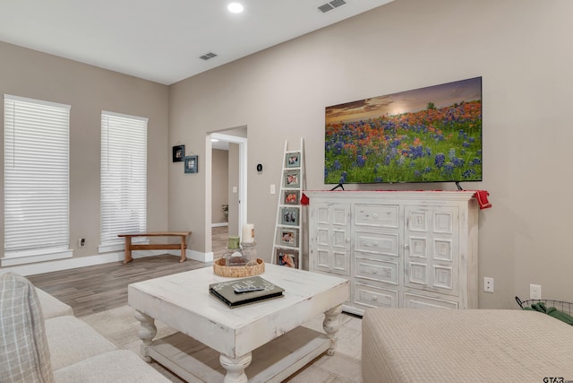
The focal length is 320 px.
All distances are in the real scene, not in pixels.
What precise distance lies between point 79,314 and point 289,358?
7.01 ft

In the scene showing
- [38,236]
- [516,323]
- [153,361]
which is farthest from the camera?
[38,236]

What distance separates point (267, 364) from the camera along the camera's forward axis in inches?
71.1

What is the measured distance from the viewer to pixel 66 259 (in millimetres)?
4480

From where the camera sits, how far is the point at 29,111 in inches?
163

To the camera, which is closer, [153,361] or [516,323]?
[516,323]

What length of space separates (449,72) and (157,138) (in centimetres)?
457

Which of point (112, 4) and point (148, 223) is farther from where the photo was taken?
point (148, 223)

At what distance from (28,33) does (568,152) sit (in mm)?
5509

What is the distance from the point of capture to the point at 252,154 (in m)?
4.32

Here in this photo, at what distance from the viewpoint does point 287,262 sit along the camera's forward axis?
366cm

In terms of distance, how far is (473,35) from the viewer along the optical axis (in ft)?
8.75

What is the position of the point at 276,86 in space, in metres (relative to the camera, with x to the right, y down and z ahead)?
(-0.13, -1.34, 4.05)

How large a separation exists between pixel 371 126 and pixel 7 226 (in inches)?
180

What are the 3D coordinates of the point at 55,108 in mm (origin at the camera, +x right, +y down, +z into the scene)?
(-3193, -1136, 4371)

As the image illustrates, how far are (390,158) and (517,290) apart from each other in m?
1.44

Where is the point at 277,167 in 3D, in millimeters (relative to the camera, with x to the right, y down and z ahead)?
(-109, -309, 4047)

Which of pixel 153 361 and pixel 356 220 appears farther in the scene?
pixel 356 220

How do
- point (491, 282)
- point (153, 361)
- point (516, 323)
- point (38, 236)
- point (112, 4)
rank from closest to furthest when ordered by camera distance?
point (516, 323), point (153, 361), point (491, 282), point (112, 4), point (38, 236)

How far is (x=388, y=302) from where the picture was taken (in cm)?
267

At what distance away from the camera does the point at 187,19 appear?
11.3 feet

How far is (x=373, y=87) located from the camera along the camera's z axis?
3.22 m

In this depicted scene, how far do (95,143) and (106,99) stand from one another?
71 centimetres
